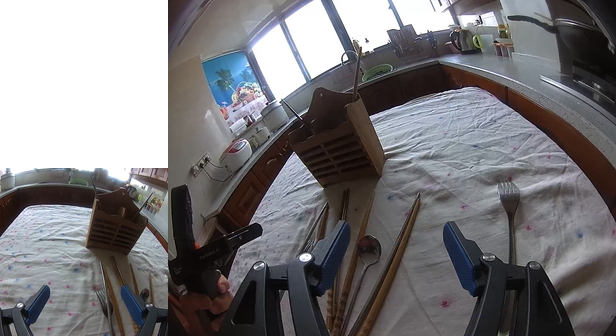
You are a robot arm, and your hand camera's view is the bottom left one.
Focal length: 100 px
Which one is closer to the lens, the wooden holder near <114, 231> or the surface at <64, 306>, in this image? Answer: the surface at <64, 306>
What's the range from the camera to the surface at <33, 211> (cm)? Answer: ~40.8 cm
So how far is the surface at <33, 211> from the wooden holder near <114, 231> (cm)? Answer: ~40.8 cm
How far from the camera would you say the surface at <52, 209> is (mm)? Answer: ~438 mm
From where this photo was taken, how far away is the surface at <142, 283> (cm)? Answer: ~22.2 cm
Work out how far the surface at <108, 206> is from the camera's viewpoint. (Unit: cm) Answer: ~24.1 cm
